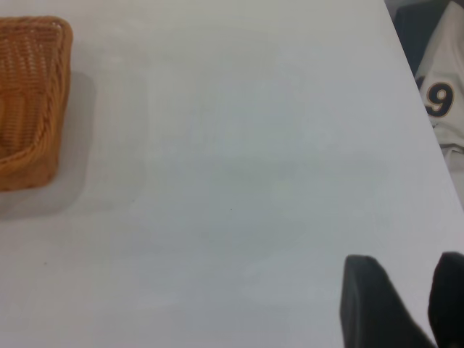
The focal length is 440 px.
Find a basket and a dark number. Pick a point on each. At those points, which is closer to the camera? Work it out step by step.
Basket: pixel (34, 43), depth ≈ 50.0 cm
Dark number: pixel (440, 96), depth ≈ 65.9 cm
Depths: 50.0 < 65.9
Closer: basket
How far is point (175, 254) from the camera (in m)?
0.444
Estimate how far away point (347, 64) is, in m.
0.593
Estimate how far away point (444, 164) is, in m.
0.515
